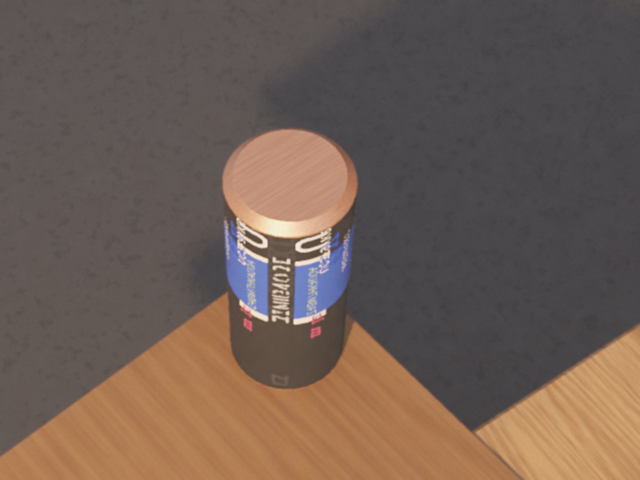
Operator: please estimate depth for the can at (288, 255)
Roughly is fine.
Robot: 0.5 metres.
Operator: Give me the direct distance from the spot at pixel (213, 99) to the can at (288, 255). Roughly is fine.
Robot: 1.1 metres.
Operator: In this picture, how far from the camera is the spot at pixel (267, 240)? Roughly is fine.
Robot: 0.5 metres.
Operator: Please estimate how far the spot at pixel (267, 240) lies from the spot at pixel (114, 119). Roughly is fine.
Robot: 1.1 metres.
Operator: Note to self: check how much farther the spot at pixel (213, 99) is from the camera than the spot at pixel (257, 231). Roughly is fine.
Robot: 1.1 metres.
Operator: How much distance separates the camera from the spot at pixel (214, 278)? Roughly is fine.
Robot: 1.5 metres.
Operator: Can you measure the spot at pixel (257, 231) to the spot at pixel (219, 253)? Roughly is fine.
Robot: 1.0 metres.
